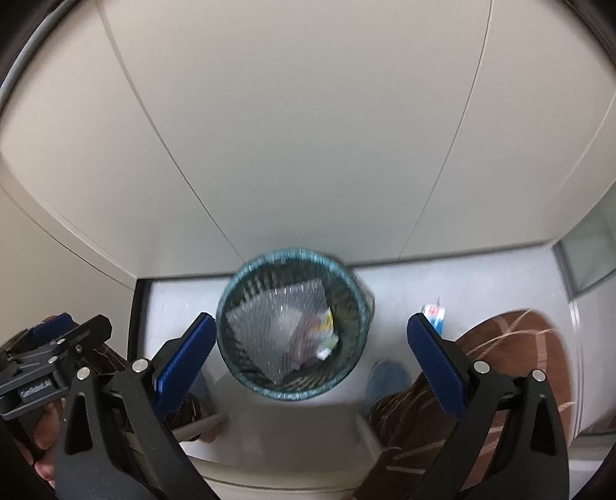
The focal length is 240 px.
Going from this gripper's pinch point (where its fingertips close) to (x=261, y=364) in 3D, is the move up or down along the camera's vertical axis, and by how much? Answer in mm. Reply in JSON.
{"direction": "down", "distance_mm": 216}

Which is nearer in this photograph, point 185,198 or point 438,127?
point 438,127

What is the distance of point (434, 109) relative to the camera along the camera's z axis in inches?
8.28

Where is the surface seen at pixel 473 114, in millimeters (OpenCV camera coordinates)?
(195, -168, 206)

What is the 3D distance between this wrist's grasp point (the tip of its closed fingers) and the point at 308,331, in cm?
44.7

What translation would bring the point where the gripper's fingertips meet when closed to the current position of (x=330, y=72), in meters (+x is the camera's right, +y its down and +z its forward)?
(0.014, -0.210, 0.053)

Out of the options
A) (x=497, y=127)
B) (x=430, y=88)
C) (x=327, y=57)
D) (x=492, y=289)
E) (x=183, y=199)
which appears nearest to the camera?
(x=327, y=57)

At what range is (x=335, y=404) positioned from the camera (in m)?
0.530

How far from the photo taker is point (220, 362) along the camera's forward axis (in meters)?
0.602

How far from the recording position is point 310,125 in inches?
9.45

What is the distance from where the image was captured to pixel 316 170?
0.993 feet

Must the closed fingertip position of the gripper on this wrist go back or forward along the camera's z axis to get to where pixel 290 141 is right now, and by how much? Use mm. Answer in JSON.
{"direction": "forward", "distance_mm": 129}

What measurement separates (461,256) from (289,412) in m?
0.701

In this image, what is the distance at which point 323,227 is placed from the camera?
1.379 ft

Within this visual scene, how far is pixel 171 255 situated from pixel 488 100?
0.656m

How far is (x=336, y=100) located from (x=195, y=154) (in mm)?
185

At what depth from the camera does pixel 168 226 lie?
391 millimetres

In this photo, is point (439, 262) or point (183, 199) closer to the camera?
point (183, 199)

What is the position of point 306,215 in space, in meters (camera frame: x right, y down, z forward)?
(-0.012, -0.058, 0.390)

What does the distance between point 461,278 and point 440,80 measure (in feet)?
2.053

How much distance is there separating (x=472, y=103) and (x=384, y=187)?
0.183 meters

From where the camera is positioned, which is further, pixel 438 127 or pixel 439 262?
pixel 439 262

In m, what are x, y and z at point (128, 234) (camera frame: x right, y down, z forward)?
(-0.402, -0.036, 0.396)

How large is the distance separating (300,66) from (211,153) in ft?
0.507

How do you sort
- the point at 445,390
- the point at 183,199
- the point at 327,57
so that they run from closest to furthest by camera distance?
1. the point at 445,390
2. the point at 327,57
3. the point at 183,199

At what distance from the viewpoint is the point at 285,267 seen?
46.1 cm

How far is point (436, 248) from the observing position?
1.687 ft
